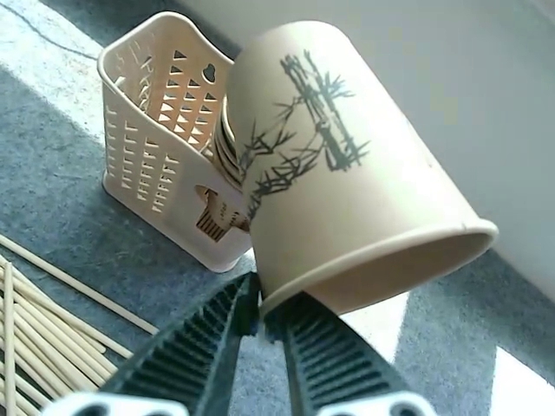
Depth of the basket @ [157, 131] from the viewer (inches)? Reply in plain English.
Looking through the camera, the basket @ [157, 131] is about 9.0 inches away.

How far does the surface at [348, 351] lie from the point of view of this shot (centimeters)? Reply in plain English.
The distance from the camera to the surface at [348, 351] is 9.2 centimeters.

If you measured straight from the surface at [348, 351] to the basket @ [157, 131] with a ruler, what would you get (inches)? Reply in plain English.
The estimated distance from the basket @ [157, 131] to the surface at [348, 351] is 7.1 inches.

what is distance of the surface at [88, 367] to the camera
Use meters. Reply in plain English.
Relative to the camera, the surface at [88, 367] sits at a depth of 0.293 meters.

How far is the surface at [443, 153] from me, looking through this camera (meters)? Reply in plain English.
The estimated depth of the surface at [443, 153] from the camera is 0.446 meters.

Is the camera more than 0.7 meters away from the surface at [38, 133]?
no

